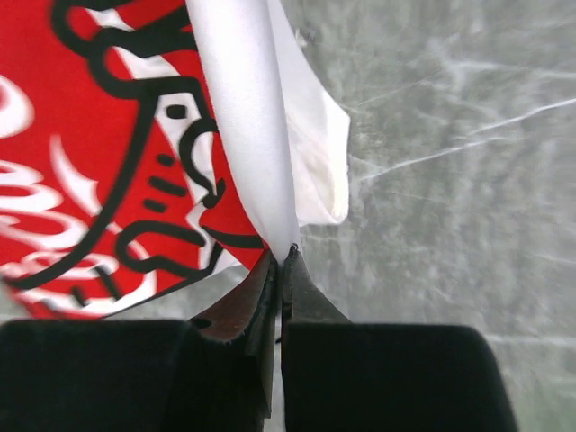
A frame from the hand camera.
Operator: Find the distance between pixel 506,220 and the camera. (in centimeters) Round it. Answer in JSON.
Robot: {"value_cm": 25}
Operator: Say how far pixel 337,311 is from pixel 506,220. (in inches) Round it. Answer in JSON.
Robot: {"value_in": 9}
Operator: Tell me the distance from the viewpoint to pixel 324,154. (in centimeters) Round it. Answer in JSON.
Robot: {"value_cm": 21}
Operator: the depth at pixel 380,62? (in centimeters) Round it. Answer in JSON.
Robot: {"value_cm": 20}
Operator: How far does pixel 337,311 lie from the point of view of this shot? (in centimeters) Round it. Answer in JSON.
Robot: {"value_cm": 9}
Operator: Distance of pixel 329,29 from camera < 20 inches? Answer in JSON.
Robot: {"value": true}
